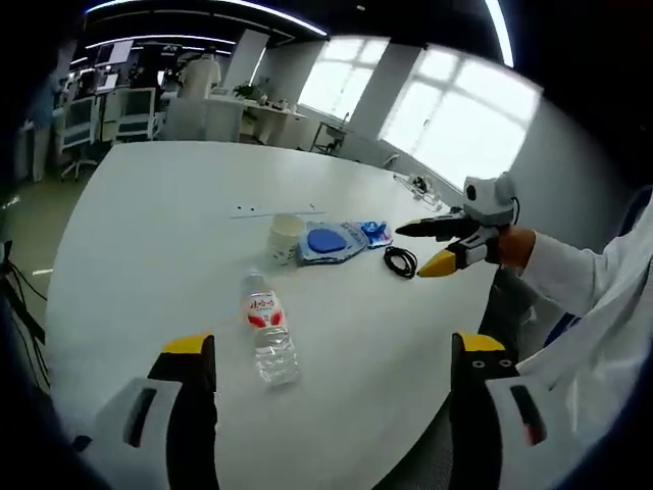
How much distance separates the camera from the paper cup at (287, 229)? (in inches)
15.2 in
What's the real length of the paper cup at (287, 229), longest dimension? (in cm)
9.4 cm
